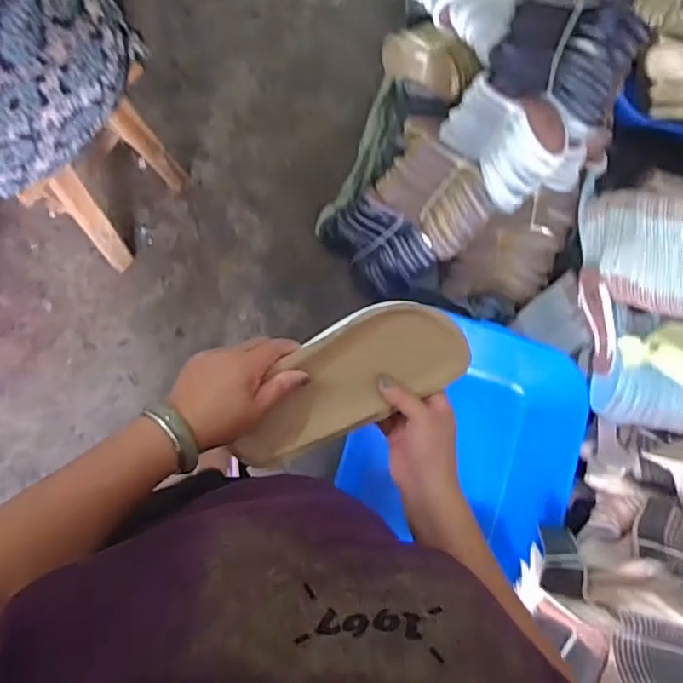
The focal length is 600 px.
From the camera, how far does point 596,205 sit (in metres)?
1.343

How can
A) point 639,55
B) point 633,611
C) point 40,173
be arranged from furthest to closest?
point 639,55, point 633,611, point 40,173

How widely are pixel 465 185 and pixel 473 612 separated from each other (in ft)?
3.732

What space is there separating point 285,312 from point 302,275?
0.106m

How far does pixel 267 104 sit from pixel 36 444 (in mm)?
1004

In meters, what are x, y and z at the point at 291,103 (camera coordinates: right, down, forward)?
(-0.130, -0.621, 1.560)

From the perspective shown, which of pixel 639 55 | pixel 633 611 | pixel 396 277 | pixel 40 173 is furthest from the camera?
pixel 639 55

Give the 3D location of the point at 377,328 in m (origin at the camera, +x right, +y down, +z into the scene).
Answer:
(0.035, -0.013, 0.575)

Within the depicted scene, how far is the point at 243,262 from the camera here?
1.482 meters

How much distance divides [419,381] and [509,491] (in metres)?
0.997

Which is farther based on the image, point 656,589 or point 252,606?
point 656,589

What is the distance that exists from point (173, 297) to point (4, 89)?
754 millimetres

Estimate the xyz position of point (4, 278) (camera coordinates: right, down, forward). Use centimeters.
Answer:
(-80.3, -14.9, 142.6)

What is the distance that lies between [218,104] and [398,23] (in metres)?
0.563

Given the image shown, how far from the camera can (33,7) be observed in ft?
2.244

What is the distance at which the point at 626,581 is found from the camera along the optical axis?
48.30 inches

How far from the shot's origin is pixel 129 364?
1441 mm

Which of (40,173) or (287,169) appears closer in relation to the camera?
(40,173)

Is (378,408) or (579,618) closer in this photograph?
(378,408)

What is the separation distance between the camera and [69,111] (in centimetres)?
87.5

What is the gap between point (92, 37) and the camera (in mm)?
829

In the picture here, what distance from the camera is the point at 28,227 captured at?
4.731 ft

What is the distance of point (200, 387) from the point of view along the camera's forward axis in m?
0.511
